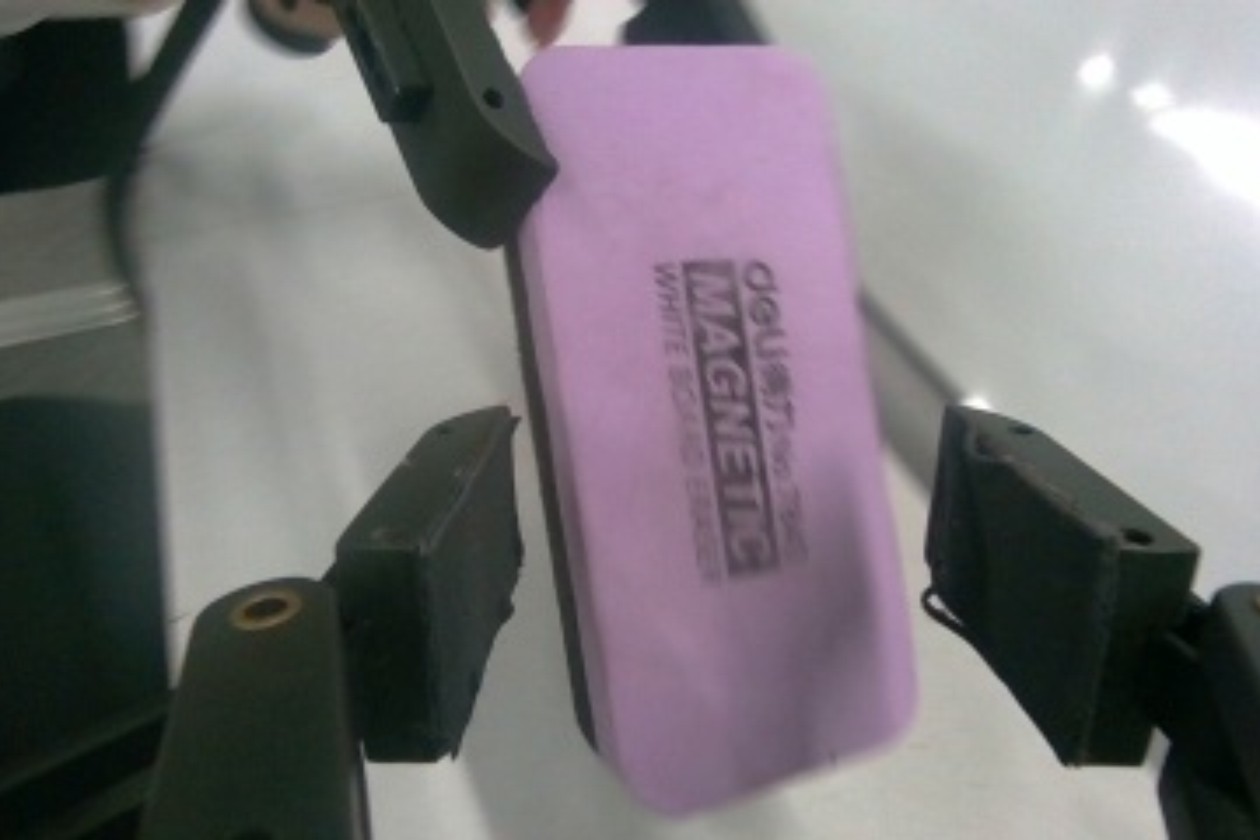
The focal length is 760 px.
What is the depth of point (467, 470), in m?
0.081
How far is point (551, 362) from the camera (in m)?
0.093
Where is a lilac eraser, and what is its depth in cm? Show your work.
Location: (687, 264)
Opposite edges: (648, 49), (763, 786)
Size in pixels = sqrt((763 - 648)^2 + (786 - 49)^2) = 746 px
Actual size ≈ 9.5 cm
Depth = focal length * actual size / size in pixels = 760 * 9.5 / 746 = 9.7 cm
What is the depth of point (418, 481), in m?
0.080
